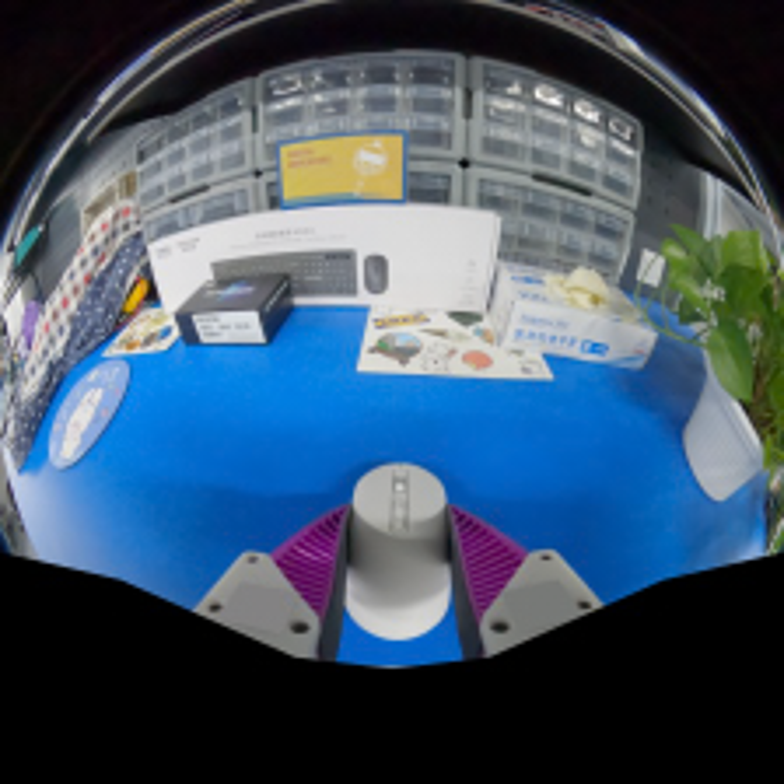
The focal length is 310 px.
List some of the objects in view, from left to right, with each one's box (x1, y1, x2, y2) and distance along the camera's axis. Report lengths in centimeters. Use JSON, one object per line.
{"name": "white sticker sheet", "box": [102, 308, 178, 357], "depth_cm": 38.5}
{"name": "clear plastic drawer cabinet", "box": [144, 178, 259, 245], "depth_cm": 34.6}
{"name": "white keyboard box", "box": [147, 203, 500, 312], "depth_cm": 34.3}
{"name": "small black box", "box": [175, 273, 294, 343], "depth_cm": 30.7}
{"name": "clear plastic drawer cabinet", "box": [259, 161, 462, 210], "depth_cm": 32.5}
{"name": "yellow card", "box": [280, 133, 406, 210], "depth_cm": 26.7}
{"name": "white sticker sheet", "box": [357, 308, 553, 382], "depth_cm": 33.9}
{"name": "clear plastic drawer cabinet", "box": [466, 168, 634, 284], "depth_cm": 34.6}

